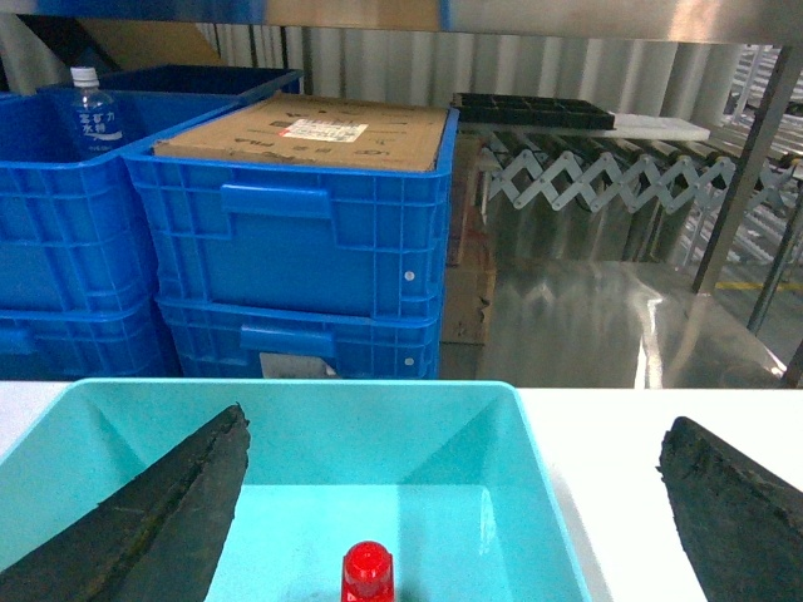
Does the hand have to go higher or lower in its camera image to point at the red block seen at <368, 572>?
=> down
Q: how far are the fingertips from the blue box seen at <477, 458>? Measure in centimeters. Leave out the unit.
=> 30.7
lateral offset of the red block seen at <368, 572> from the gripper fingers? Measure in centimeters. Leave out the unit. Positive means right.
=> -3.3
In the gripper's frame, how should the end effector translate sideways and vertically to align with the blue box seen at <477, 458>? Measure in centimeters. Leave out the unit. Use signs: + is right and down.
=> [4.1, 22.4]
